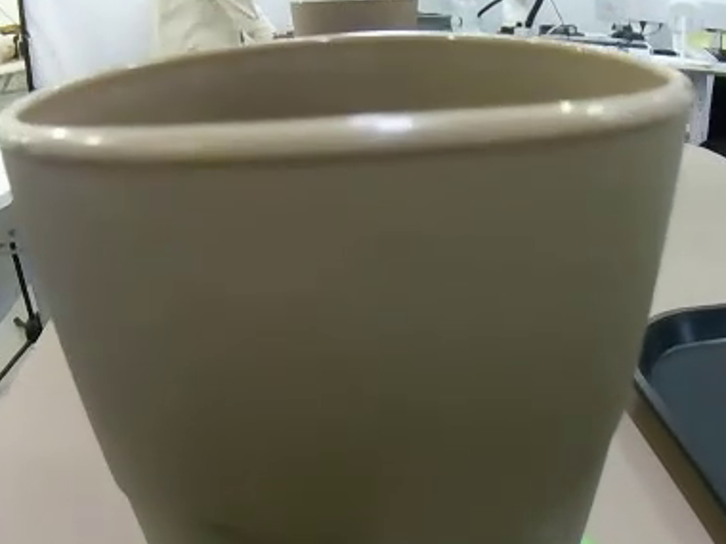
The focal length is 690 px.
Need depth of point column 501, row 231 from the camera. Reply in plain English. Point column 501, row 231 is at a depth of 5.8 centimeters.
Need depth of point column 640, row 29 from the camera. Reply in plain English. Point column 640, row 29 is at a depth of 207.4 centimeters.
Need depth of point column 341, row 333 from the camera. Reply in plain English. Point column 341, row 333 is at a depth of 6.0 centimeters.
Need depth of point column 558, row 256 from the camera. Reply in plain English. Point column 558, row 256 is at a depth of 6.1 centimeters.
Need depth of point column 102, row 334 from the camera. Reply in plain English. Point column 102, row 334 is at a depth of 6.6 centimeters.
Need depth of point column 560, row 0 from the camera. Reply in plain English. Point column 560, row 0 is at a depth of 270.2 centimeters.
